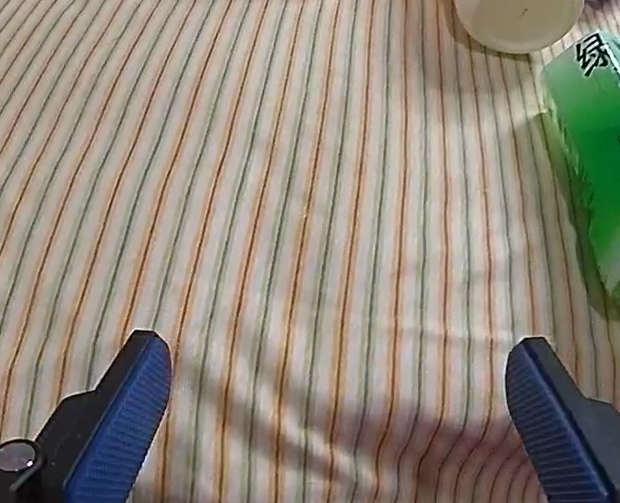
Q1. For the spot at pixel x=261, y=80 and the spot at pixel x=600, y=235, how much farther from the camera is the first in mm? Use a full sentence.
A1. The extra depth of the spot at pixel x=261, y=80 over the spot at pixel x=600, y=235 is 39 millimeters.

Q2. For the spot at pixel x=458, y=82 and the spot at pixel x=613, y=137, how much farther from the camera is the first in mm? Use a full sentence.
A2. The extra depth of the spot at pixel x=458, y=82 over the spot at pixel x=613, y=137 is 62 millimeters.

Q3. what is distance of the spot at pixel x=287, y=200 to the camera
Answer in mm. Use a full sentence.
A3. In camera coordinates, the spot at pixel x=287, y=200 has a depth of 218 millimeters.

Q4. In this picture, how far from the camera is the spot at pixel x=406, y=334 in mm? Use a full sentence.
A4. The spot at pixel x=406, y=334 sits 197 millimeters from the camera.

Q5. Checking: how far is the spot at pixel x=261, y=80 from the spot at pixel x=287, y=200 in mm? Use a full sentence.
A5. In the real scene, the spot at pixel x=261, y=80 and the spot at pixel x=287, y=200 are separated by 63 millimeters, point to point.

Q6. Taking depth into account, what's the distance between the spot at pixel x=406, y=334 and the spot at pixel x=613, y=137 in mm? Use a full sentence.
A6. distance from the spot at pixel x=406, y=334 to the spot at pixel x=613, y=137 is roughly 114 millimeters

Q7. Checking: how far is the spot at pixel x=154, y=237 from my camera right now in mm? Use a full sentence.
A7. The distance from the camera to the spot at pixel x=154, y=237 is 199 millimeters.

Q8. Next, the distance between the spot at pixel x=458, y=82 and the spot at pixel x=154, y=237. Answer in mm. Use a full sentence.
A8. Measured in 3D, the distance from the spot at pixel x=458, y=82 to the spot at pixel x=154, y=237 is 164 millimeters.

